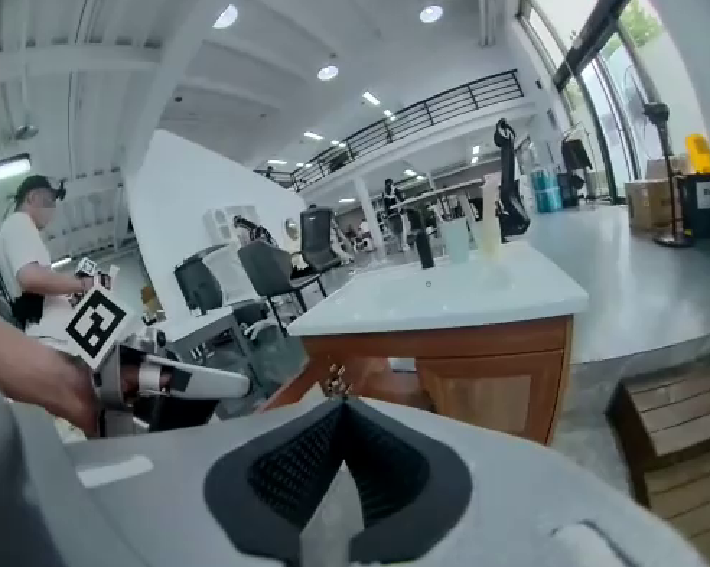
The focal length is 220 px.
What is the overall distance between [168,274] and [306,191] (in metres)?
5.293

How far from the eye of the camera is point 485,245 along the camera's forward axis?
1.840 ft

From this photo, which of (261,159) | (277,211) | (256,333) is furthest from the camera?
(261,159)

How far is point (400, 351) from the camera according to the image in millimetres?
417

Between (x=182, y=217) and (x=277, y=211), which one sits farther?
(x=277, y=211)

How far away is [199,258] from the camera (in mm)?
1932

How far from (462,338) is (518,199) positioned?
1519mm

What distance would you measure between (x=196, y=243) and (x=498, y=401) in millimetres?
3848

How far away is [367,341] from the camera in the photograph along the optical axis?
0.445 metres

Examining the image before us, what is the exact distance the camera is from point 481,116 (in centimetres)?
415.1

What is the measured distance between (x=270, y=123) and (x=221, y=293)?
6940 mm

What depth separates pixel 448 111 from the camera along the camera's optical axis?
4.500m

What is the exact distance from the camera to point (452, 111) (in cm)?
458.6

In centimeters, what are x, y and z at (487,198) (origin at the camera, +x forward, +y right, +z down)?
(54.4, 36.8, -23.9)

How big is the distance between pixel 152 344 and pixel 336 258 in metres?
2.055

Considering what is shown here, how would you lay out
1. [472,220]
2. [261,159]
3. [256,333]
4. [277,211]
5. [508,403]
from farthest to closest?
1. [261,159]
2. [277,211]
3. [256,333]
4. [472,220]
5. [508,403]

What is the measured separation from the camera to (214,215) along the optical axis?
10.342ft

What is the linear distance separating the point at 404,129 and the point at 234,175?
172.75 inches

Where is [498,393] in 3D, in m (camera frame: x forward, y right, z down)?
(0.357, 0.281, 0.210)

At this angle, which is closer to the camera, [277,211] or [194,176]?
[194,176]

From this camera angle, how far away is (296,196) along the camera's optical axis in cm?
543.4

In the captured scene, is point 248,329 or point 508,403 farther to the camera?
point 248,329

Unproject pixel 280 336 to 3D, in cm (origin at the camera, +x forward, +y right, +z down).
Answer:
(183.3, -65.5, 47.0)
